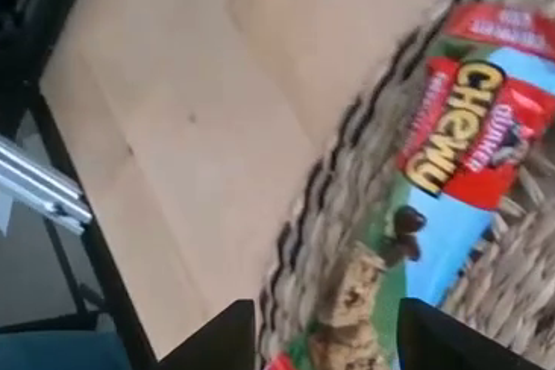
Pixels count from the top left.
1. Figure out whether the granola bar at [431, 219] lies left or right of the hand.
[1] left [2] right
2
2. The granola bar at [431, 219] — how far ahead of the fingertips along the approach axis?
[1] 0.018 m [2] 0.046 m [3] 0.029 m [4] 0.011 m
3
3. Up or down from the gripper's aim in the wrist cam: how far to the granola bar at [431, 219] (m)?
Up by 0.013 m
